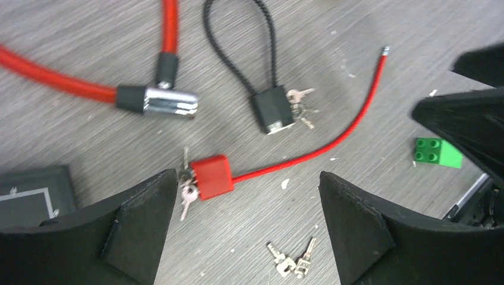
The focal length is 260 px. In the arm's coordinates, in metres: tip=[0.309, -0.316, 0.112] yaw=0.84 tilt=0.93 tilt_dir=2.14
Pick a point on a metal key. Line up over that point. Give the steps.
Metal key: at (286, 264)
Spot straight below the gripper: (218, 165)
Offset right in the image ~ 0.076 m
Offset up in the image ~ -0.105 m
Image right, in the arm's axes = (cos(yaw), sin(yaw)) = (cos(0.84), sin(0.84)) = (0.667, 0.745)
Image up, in the arm's axes = (-sin(yaw), cos(yaw)) = (-0.745, 0.667)
Move = offset right * image right + offset up * image up = 0.076 * (0.667, 0.745) + (-0.105) * (-0.745, 0.667) = (0.129, -0.013) m
Target = tip + move = (0.309, -0.316) + (0.129, -0.013) = (0.438, -0.329) m
Length of the move = sqrt(0.129**2 + (-0.013)**2) = 0.130 m
Lined up before the move (within 0.02 m)? 0.130 >= 0.02, so no
